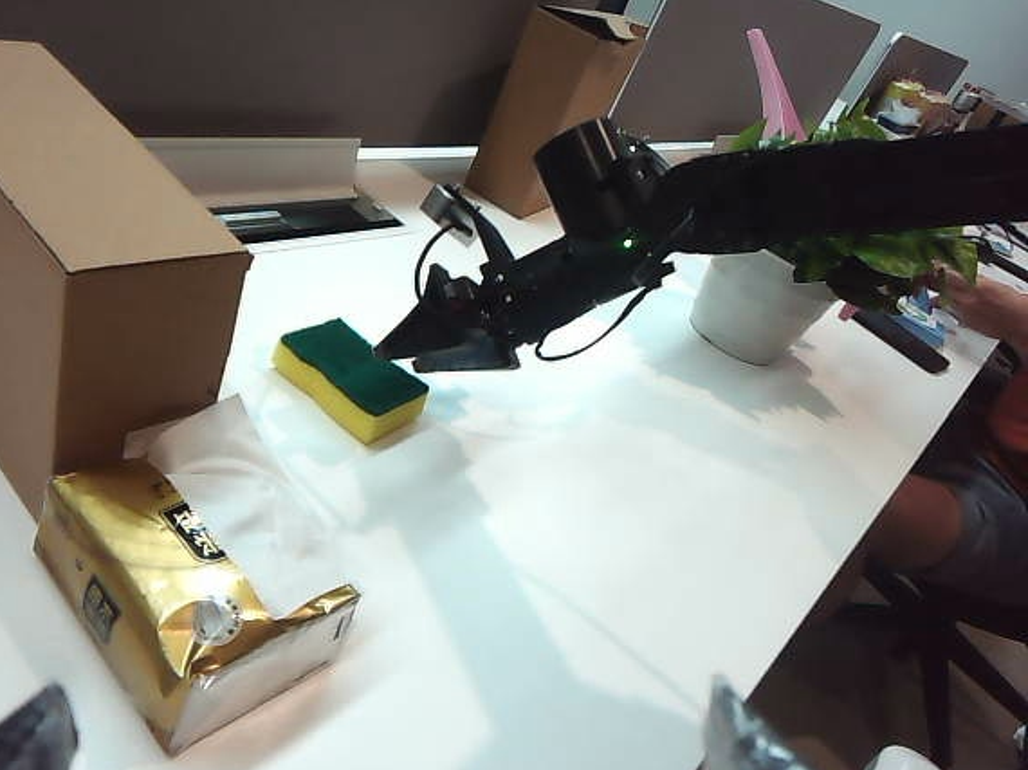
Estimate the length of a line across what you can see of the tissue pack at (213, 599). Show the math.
Actual size ≈ 14.0 cm
Opposite edges: (125, 462), (275, 694)
Size in pixels = √((275 - 125)² + (694 - 462)²) = 276 px
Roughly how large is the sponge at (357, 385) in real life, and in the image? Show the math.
Actual size ≈ 11.2 cm
Opposite edges: (291, 334), (407, 423)
Size in pixels = √((407 - 291)² + (423 - 334)²) = 146 px
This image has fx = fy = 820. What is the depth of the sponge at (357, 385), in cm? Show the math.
Distance = focal length · actual size / size in pixels = 820 · 11.2 / 146 = 62.9 cm
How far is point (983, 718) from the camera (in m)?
1.835
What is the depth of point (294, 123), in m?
0.891
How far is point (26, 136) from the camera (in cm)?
41.7
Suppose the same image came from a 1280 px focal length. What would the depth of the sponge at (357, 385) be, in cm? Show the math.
Distance = focal length · actual size / size in pixels = 1280 · 11.2 / 146 = 98.2 cm
